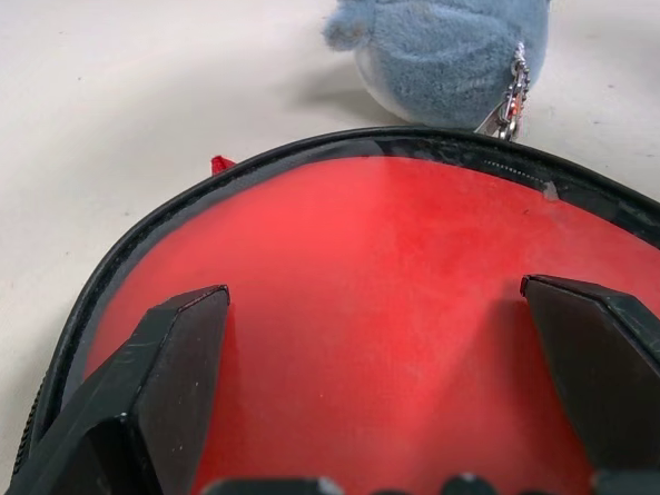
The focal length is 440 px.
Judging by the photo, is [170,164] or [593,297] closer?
[593,297]

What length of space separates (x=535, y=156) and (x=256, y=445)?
0.12 metres

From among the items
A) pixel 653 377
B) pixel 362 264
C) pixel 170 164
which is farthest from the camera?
pixel 170 164

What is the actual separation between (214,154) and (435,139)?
0.08 metres

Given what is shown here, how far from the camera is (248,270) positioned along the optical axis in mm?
116

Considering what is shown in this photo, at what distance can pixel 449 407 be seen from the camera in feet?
0.31

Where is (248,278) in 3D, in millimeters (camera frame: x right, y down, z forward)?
(-21, 8, 115)

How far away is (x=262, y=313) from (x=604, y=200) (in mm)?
110

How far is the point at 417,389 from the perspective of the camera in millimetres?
96

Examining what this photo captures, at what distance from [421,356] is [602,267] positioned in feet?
0.19

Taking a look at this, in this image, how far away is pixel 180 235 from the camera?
121mm

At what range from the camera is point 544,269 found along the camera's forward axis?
11.7cm

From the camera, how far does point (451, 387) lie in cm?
9.7

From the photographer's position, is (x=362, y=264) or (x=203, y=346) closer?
(x=203, y=346)

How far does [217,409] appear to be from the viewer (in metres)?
0.09

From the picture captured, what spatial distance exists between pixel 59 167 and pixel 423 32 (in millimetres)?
136

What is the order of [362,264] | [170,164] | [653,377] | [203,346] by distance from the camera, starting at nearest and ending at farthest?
[653,377], [203,346], [362,264], [170,164]

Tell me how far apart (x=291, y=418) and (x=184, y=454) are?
0.98 inches

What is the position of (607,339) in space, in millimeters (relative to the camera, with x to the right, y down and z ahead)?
(48, 16, 74)

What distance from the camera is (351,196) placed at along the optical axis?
5.29 inches

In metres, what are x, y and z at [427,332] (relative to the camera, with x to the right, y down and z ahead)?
(0.023, 0.020, 0.105)

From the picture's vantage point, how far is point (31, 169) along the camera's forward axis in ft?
0.50

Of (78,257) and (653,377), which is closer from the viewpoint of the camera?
(653,377)
